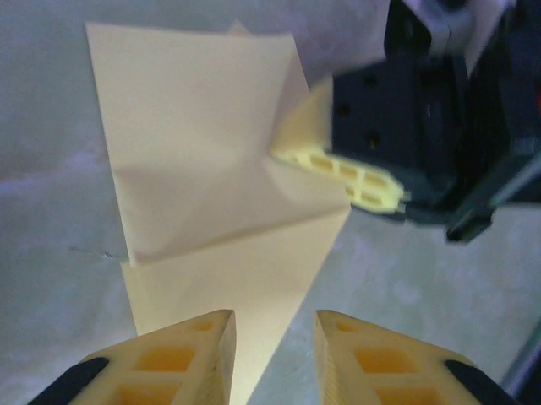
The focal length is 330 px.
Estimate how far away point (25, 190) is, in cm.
12.3
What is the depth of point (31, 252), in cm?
12.2
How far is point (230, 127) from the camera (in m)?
0.16
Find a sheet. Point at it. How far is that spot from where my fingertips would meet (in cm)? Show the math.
Where the fingertips would meet: pixel (274, 305), depth: about 9.5 cm
Sheet: pixel (212, 169), depth: about 15.7 cm
Forward = object depth - fingertip depth = 15.7 - 9.5 = 6.2 cm
Right of the fingertips: about -2.8 cm
Down from the fingertips: about -4.5 cm
Total distance = sqrt(forward^2 + right^2 + down^2) = sqrt(6.2^2 + (-2.8)^2 + (-4.5)^2) = 8.2 cm
